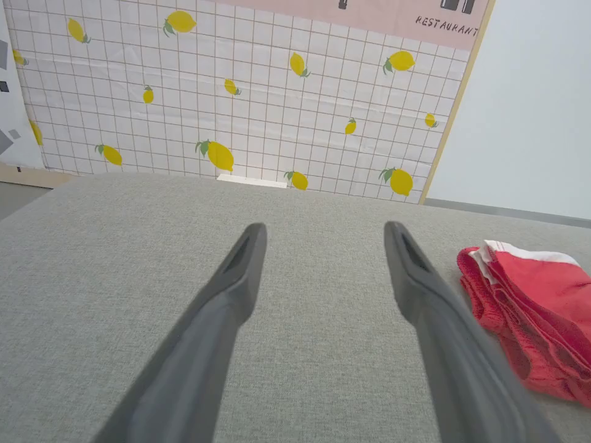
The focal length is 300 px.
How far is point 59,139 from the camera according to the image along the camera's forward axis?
0.95 m

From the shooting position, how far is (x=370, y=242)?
1.155 ft

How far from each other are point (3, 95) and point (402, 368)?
4.077ft

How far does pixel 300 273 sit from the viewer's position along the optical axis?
0.30 meters

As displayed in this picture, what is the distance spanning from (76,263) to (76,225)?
0.242 ft

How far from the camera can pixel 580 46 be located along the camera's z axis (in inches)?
33.53

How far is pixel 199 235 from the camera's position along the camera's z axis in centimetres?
33.3

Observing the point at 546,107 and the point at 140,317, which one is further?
the point at 546,107

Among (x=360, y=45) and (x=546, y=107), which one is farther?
(x=546, y=107)

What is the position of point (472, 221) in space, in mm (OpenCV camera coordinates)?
(269, 0, 443)

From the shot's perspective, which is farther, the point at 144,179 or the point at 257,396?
the point at 144,179

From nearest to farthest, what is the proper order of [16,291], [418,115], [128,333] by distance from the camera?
[128,333]
[16,291]
[418,115]

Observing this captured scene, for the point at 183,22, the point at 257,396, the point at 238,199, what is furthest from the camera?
the point at 183,22

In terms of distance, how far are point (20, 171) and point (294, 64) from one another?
0.99m

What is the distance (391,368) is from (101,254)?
280mm

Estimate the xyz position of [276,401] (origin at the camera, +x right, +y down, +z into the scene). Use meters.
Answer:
(-0.012, 0.117, 0.198)

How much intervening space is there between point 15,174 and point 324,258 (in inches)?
48.33

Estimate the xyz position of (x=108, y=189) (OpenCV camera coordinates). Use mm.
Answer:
(-256, -45, 421)

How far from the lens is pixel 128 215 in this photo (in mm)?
359

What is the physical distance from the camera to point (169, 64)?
820 millimetres

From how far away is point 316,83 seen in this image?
83.1 cm

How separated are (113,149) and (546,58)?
141.3 centimetres

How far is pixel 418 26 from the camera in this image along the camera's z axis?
74.5 centimetres
